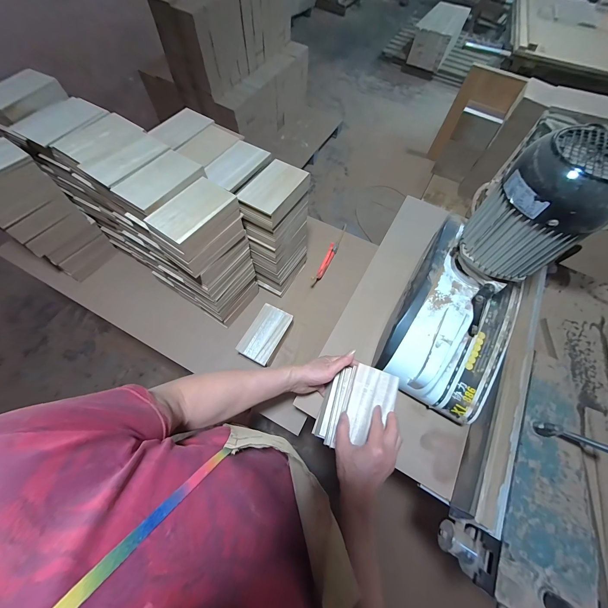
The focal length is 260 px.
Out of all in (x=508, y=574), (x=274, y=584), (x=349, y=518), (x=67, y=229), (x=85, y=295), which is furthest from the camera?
(x=85, y=295)

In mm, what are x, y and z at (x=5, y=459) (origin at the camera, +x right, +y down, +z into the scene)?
(-177, 92, 154)

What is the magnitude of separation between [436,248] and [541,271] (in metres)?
0.376

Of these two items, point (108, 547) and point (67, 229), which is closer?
point (108, 547)

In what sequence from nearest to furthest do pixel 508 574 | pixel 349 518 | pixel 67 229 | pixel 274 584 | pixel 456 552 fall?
pixel 274 584, pixel 349 518, pixel 508 574, pixel 456 552, pixel 67 229

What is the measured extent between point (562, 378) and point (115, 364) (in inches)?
78.01

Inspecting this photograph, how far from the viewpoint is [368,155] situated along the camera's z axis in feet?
8.027

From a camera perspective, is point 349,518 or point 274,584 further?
point 349,518

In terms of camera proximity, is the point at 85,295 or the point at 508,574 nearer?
the point at 508,574

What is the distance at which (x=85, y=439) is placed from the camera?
0.189 meters

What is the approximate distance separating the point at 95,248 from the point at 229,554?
3.338 feet

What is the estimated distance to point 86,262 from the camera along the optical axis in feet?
2.915

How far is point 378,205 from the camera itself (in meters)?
2.103

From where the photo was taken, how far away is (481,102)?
111.4 cm

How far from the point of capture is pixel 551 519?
52.1cm

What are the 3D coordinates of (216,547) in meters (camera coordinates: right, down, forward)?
(-0.064, 0.179, 0.191)

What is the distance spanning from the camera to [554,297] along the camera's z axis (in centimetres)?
81.7

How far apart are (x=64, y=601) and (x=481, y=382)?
0.670 m

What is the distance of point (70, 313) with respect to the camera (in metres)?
1.575

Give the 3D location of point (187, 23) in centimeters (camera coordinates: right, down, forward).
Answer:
(-67.9, -163.9, 151.5)

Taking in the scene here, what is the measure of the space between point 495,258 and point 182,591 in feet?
1.941

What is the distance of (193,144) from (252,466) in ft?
2.380

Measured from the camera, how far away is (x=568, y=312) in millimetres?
804
